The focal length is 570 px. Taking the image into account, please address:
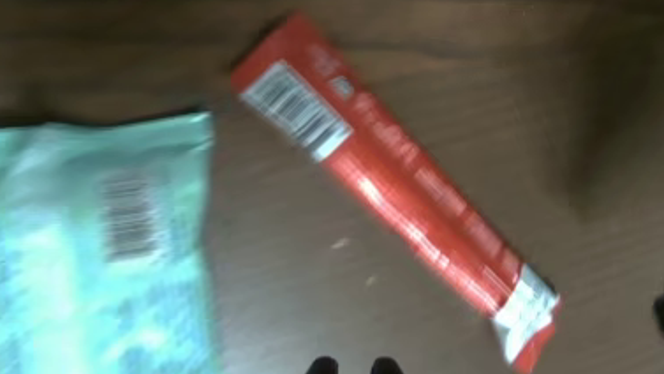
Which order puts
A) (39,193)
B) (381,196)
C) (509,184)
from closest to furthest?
(39,193) < (381,196) < (509,184)

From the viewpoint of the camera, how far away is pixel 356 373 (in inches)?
8.09

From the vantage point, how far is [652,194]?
0.765 ft

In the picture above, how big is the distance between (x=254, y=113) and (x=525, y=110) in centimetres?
10.2

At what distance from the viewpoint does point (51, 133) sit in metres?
0.163

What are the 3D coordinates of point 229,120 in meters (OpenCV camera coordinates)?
(-0.032, -0.021, 0.184)

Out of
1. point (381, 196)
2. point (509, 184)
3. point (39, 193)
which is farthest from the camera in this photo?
point (509, 184)

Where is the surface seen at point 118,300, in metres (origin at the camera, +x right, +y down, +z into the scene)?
(-0.059, 0.031, 0.159)

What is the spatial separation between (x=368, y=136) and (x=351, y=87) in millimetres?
17

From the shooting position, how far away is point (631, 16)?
0.221 meters

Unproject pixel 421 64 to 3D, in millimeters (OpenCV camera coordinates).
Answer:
(32, -43, 200)

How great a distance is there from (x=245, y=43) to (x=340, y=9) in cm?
3.4

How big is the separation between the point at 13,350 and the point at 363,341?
11.0 centimetres

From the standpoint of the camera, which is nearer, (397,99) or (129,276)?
(129,276)

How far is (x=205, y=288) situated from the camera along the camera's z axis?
173 mm

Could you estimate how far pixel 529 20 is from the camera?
0.209 metres

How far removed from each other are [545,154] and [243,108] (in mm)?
115

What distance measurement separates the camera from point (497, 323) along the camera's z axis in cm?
20.4

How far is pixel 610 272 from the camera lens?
231 millimetres

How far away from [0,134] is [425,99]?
0.132 meters

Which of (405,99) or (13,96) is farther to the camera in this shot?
(405,99)

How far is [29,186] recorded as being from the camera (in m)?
0.153
